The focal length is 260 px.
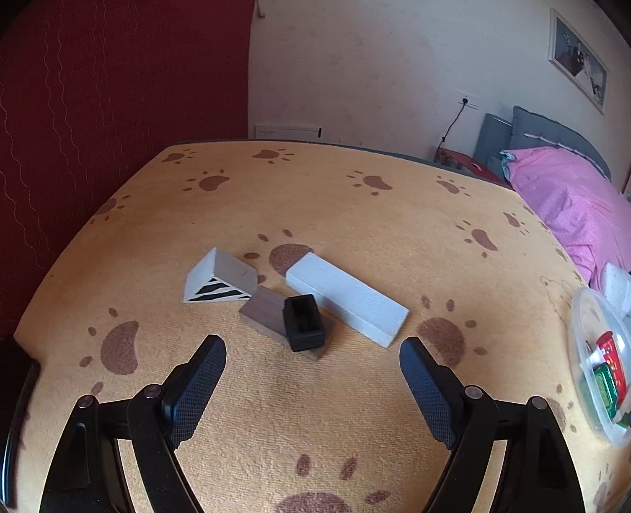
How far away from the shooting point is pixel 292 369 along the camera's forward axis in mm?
149

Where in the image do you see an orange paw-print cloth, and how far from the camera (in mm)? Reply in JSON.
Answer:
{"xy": [353, 219], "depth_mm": 271}

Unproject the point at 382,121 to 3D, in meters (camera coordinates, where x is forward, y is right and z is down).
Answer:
(1.401, 0.414, -0.835)

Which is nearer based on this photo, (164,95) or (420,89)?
(164,95)

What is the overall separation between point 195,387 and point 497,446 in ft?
0.632

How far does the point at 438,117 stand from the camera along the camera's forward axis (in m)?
1.351

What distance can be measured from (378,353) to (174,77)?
0.650 m

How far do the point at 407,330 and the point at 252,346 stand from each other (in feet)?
0.364

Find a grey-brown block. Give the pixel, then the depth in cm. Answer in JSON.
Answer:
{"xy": [265, 313], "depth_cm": 16.1}

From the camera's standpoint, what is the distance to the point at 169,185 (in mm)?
300

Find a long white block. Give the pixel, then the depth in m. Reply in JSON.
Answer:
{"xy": [347, 304], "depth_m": 0.173}

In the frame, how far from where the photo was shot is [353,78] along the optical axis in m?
1.235

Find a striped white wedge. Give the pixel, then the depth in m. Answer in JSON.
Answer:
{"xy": [221, 284], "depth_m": 0.167}

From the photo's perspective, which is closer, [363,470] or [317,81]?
[363,470]

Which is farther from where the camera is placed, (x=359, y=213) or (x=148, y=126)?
(x=148, y=126)

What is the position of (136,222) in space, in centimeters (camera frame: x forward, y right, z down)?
(23.7, -20.0, -4.0)

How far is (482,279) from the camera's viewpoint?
22.7 centimetres

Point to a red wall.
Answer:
(102, 89)

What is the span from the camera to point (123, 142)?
303mm

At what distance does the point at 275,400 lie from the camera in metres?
0.132

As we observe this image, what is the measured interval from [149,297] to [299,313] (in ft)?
0.416

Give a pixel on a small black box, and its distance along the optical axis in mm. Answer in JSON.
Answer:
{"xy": [303, 328], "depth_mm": 133}

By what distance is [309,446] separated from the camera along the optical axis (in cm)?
11.4
